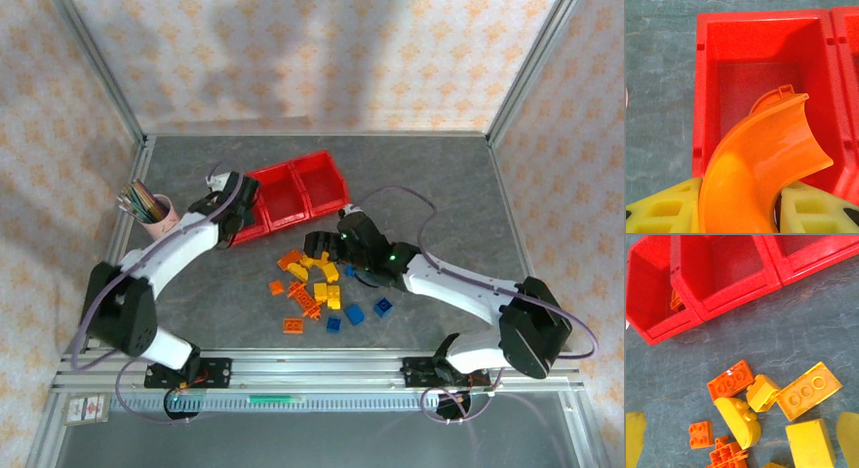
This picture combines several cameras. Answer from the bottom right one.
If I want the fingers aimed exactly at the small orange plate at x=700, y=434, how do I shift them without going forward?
For the TCP to aim directly at the small orange plate at x=700, y=434, the required in-plane correction is 5.5 cm left and 14.1 cm down.
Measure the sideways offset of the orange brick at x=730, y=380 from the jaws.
To be in line with the orange brick at x=730, y=380, the fingertips should slide 1.4 cm left.
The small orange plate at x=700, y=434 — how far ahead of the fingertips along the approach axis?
The approach depth from the fingertips to the small orange plate at x=700, y=434 is about 11.1 cm.
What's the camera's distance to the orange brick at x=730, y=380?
Seen from the camera, the orange brick at x=730, y=380 lies at a depth of 25.1 cm.
